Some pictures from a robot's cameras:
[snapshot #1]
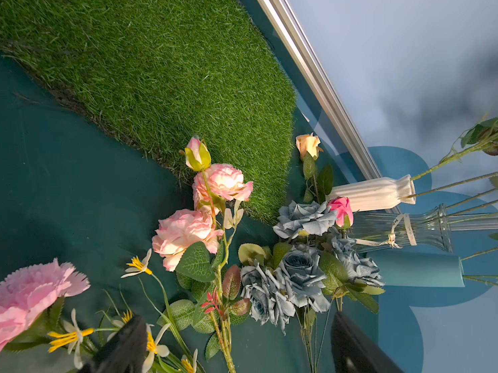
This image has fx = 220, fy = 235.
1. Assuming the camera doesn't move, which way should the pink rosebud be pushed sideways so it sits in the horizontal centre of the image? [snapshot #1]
Left.
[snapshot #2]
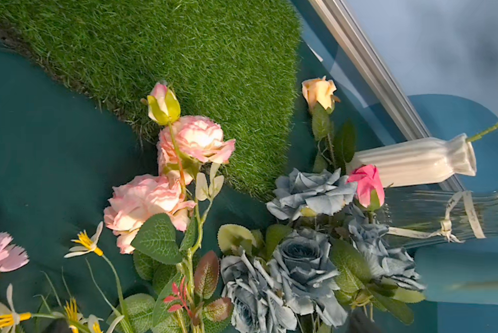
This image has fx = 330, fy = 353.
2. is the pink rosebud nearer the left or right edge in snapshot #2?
Right.
